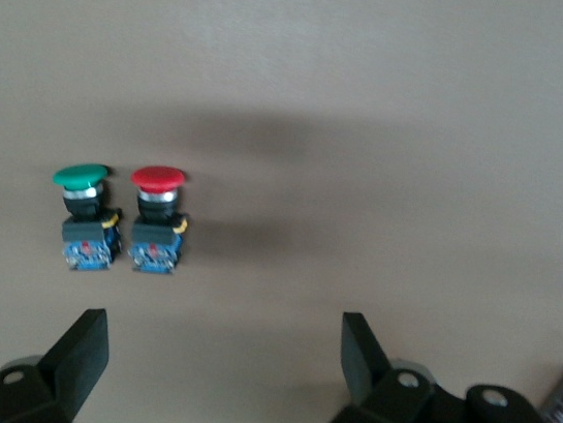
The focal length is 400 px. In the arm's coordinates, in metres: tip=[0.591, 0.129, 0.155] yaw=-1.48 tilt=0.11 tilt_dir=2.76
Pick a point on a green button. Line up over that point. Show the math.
Green button: pixel (81, 177)
Where the gripper would land: (248, 209)
Error right in the picture ≈ -0.119 m
Error up in the picture ≈ 0.033 m
Picture right, in the arm's axes = (cos(yaw), sin(yaw)) = (cos(-1.48), sin(-1.48)) = (0.091, -0.996)
Picture up, in the arm's axes = (-sin(yaw), cos(yaw)) = (0.996, 0.091)
Move = error right × picture right + error up × picture up = -0.119 × (0.091, -0.996) + 0.033 × (0.996, 0.091) = (0.022, 0.122) m
New position = tip + move = (0.591, 0.129) + (0.022, 0.122) = (0.613, 0.251) m
Distance to move = √(0.022² + 0.122²) = 0.124 m
Lined up to begin with (within 0.02 m)? 0.124 ≥ 0.02, so no
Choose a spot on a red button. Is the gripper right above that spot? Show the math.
Red button: pixel (152, 179)
Where the gripper would land: (248, 209)
Error right in the picture ≈ -0.067 m
Error up in the picture ≈ 0.031 m
Picture right, in the arm's axes = (cos(yaw), sin(yaw)) = (cos(-1.48), sin(-1.48)) = (0.091, -0.996)
Picture up, in the arm's axes = (-sin(yaw), cos(yaw)) = (0.996, 0.091)
Move = error right × picture right + error up × picture up = -0.067 × (0.091, -0.996) + 0.031 × (0.996, 0.091) = (0.025, 0.070) m
New position = tip + move = (0.591, 0.129) + (0.025, 0.070) = (0.616, 0.199) m
Distance to move = √(0.025² + 0.070²) = 0.074 m
Lined up (within 0.02 m)? 0.074 ≥ 0.02, so no
